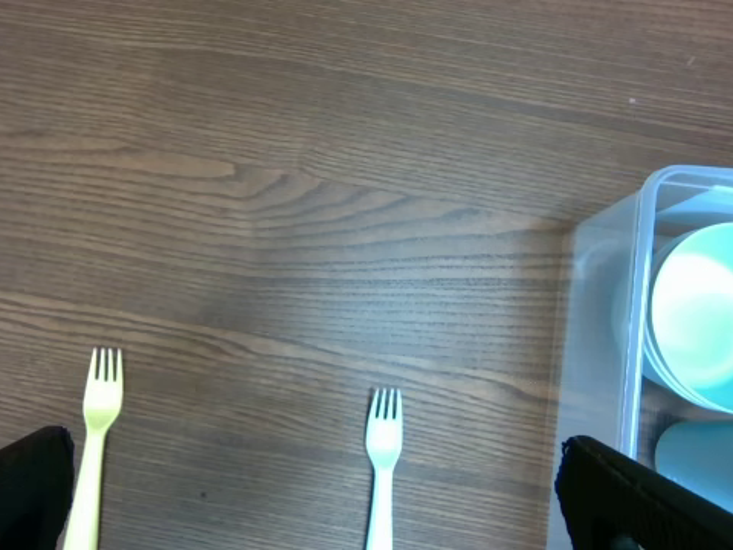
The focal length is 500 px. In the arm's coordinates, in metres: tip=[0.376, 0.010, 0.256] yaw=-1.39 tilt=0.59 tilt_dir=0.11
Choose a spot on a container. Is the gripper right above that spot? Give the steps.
Container: at (692, 197)
Where the gripper would land: (299, 373)
Offset right in the picture ~ 0.240 m
Offset up in the picture ~ 0.113 m
Picture right, in the arm's axes = (cos(yaw), sin(yaw)) = (cos(-1.39), sin(-1.39)) = (0.180, -0.984)
Picture up, in the arm's axes = (-sin(yaw), cos(yaw)) = (0.984, 0.180)
Move = offset right * picture right + offset up * picture up = 0.240 * (0.180, -0.984) + 0.113 * (0.984, 0.180) = (0.154, -0.216) m
Goal = tip + move = (0.376, 0.010) + (0.154, -0.216) = (0.530, -0.206) m
Distance to move = sqrt(0.154**2 + (-0.216)**2) = 0.265 m
Lined up (within 0.02 m)? 0.265 >= 0.02, so no
